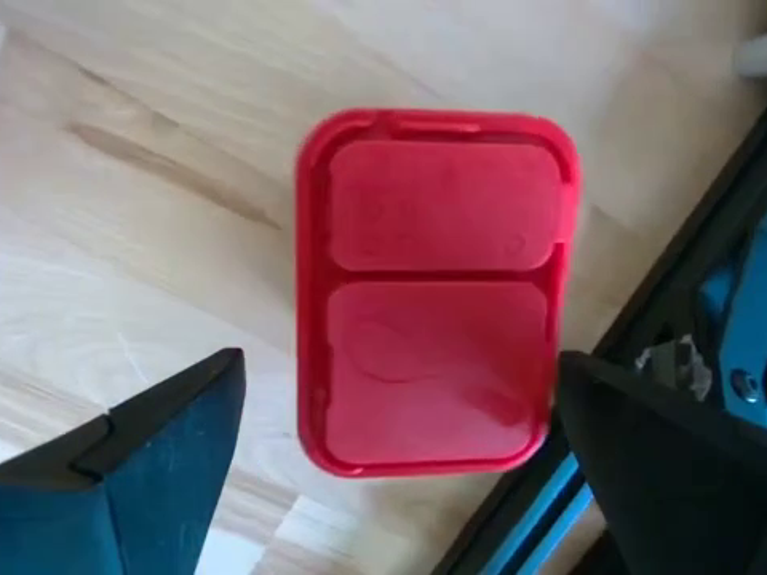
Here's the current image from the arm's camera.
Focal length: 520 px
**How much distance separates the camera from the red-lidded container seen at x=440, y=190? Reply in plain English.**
Approximately 0.086 meters.

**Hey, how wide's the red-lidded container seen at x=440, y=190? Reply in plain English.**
I'd put it at 0.047 meters.

